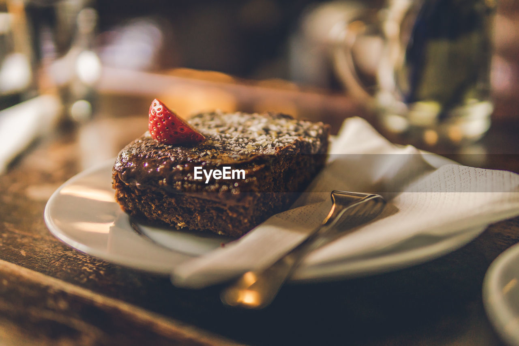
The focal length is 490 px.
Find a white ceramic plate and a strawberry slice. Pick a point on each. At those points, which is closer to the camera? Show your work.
White ceramic plate: at (169, 246), depth ≈ 22.1 cm
Strawberry slice: at (170, 126), depth ≈ 24.4 cm
Depths: 22.1 < 24.4
Closer: white ceramic plate
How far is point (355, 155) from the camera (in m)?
0.284
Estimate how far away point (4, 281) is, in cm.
20.8
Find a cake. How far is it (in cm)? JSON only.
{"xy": [241, 166], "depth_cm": 22.8}
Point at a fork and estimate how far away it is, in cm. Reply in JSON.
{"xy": [285, 265], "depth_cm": 18.4}
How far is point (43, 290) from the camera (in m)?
0.202
